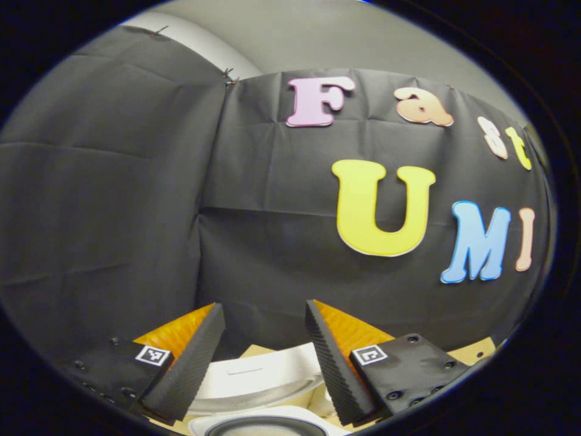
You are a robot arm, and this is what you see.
(1) The point at (288, 206) — depth? Tell me briefly.
Solution: The camera is 63.8 cm from the point at (288, 206).
(2) I'm trying to tell which is farther from the camera, the point at (272, 131) or the point at (355, 215). Tell me briefly.
Solution: The point at (272, 131) sits farther back.
(3) i need the depth for the point at (292, 282)
Tell me briefly.
Solution: Roughly 61.6 cm from the viewpoint.
(4) Give me the direct distance from the point at (288, 206) to the point at (292, 282). Tell me briefly.
Solution: Somewhere around 28.8 cm.
(5) From this vantage point, how far off is the point at (300, 128)? Tell me briefly.
Solution: Close to 64.2 cm.
(6) what depth is the point at (296, 180) at
Tell me briefly.
Solution: Somewhere near 63.5 cm.
(7) Report the depth value at the point at (239, 83). Tell me briefly.
Solution: The point at (239, 83) sits about 71.4 cm away.
